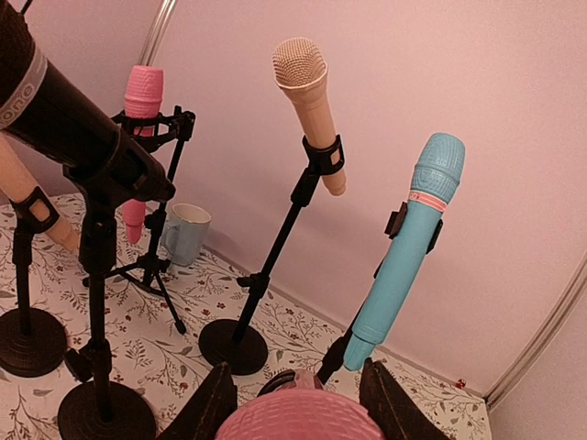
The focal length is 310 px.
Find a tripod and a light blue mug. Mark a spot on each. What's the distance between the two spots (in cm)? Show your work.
Tripod: at (180, 124), depth ≈ 37.5 cm
Light blue mug: at (186, 228), depth ≈ 56.4 cm
Gap in the image plane ≈ 15.2 cm
Depth gap = 56.4 - 37.5 = 18.9 cm
Distance = sqrt(gap in the image plane^2 + depth gap^2) = sqrt(15.2^2 + 18.9^2) = 24.3 cm
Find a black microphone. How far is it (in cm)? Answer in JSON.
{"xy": [46, 112], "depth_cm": 8.9}
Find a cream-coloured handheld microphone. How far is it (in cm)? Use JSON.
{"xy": [300, 68], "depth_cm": 24.2}
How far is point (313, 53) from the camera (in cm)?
24.0
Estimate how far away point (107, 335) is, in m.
0.372
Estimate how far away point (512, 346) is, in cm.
54.1
